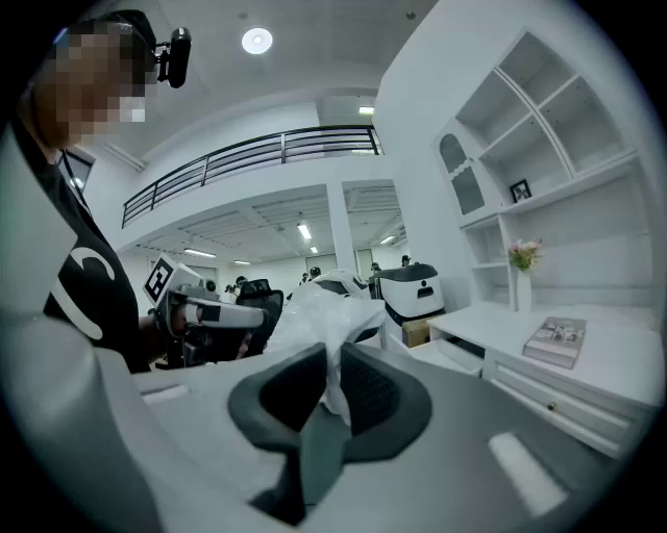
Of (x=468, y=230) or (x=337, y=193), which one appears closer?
(x=468, y=230)

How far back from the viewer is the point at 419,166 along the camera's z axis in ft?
4.78

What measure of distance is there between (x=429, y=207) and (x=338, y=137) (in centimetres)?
207.3

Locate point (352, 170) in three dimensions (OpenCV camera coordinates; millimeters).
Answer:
(259, -1412, 2082)

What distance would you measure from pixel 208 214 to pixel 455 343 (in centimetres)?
353.7

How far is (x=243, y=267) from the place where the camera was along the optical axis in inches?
182.69

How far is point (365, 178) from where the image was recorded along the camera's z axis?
2.09m

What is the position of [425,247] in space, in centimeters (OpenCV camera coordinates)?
(105.5, -22.6, 167.8)

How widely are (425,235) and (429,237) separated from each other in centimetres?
8.0

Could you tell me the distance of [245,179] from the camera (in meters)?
2.00

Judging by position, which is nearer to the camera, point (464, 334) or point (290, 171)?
point (464, 334)

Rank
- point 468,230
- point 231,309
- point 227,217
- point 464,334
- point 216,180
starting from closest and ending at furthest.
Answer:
point 231,309 → point 464,334 → point 468,230 → point 216,180 → point 227,217

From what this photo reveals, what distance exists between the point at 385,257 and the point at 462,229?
406.7cm

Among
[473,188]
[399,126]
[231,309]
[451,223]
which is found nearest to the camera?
[231,309]

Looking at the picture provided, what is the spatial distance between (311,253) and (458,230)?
4.17 metres

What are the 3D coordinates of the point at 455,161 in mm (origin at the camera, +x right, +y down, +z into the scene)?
(760, -660, 734)

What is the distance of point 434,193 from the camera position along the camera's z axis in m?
1.35

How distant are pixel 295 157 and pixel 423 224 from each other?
2232mm

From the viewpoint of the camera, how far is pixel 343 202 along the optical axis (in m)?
2.06

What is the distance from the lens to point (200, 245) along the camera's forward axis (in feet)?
11.62

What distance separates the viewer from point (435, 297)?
1.22m

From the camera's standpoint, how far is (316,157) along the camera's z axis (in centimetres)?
229.7
